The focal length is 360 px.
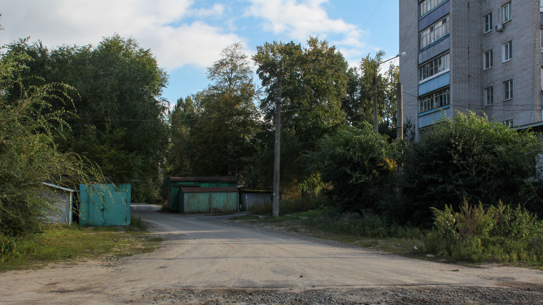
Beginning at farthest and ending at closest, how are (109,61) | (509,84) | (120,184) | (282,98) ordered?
1. (282,98)
2. (109,61)
3. (509,84)
4. (120,184)

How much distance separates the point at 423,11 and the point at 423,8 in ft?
0.67

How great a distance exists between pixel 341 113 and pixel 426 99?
34.5ft

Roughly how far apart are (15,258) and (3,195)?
1748 millimetres

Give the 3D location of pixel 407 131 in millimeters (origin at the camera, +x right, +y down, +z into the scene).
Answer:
(11956, -1842, 31766)

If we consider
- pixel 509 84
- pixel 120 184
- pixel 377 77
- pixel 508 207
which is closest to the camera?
pixel 508 207

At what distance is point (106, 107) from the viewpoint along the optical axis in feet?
90.6

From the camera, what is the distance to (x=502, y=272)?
755cm

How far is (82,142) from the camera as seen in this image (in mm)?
23781

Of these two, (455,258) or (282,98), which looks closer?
(455,258)

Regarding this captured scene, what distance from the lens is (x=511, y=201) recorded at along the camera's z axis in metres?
13.6

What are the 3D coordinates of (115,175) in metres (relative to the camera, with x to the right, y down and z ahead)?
(-10.84, 1.56, 24.95)

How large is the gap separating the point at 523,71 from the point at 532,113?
2.92 m

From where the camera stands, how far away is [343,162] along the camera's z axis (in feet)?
65.8

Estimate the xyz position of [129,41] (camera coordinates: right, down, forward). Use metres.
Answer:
(-17.24, -13.47, 43.66)

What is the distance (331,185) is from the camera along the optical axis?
21.7 metres

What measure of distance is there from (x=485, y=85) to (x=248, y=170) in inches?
904

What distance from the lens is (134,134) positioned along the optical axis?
28781 millimetres

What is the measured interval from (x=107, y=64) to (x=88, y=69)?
2742 mm

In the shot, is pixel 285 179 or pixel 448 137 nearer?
pixel 448 137

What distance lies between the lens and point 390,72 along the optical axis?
48.0m

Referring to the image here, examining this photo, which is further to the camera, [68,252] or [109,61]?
[109,61]

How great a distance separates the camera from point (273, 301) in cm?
539
